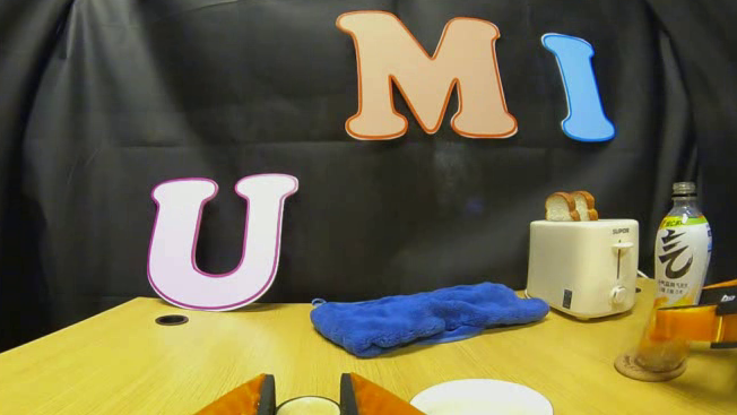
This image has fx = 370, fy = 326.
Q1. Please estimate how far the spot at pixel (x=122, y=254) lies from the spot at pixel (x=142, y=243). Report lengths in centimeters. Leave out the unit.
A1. 5.7

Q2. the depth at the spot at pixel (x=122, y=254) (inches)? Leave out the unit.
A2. 23.7

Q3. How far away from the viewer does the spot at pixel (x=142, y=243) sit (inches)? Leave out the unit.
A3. 24.1

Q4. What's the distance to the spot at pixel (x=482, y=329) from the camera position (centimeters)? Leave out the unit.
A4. 46.7

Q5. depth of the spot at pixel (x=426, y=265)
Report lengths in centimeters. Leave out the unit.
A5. 67.6

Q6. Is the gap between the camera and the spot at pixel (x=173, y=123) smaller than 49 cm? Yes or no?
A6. no

